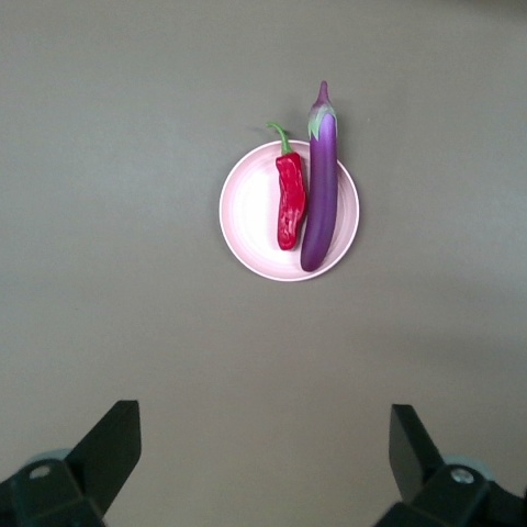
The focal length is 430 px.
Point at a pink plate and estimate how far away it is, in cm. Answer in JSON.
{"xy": [250, 189], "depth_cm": 62.2}
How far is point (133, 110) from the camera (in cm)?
62.5
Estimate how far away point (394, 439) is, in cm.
14.1
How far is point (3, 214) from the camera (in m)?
0.653
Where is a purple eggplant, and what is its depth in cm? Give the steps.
Location: (322, 118)
Edges: (316, 268), (327, 87)
Size in the image = sqrt((327 - 316)**2 + (268 - 87)**2) = 181 px
Physical size ~ 24.3 cm
Depth = focal length * physical size / size in the image = 430 * 24.3 / 181 = 57.7 cm
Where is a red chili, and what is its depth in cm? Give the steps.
Location: (292, 202)
Edges: (284, 132), (293, 245)
Size in the image = sqrt((293 - 284)**2 + (245 - 132)**2) = 113 px
Physical size ~ 15.7 cm
Depth = focal length * physical size / size in the image = 430 * 15.7 / 113 = 59.7 cm
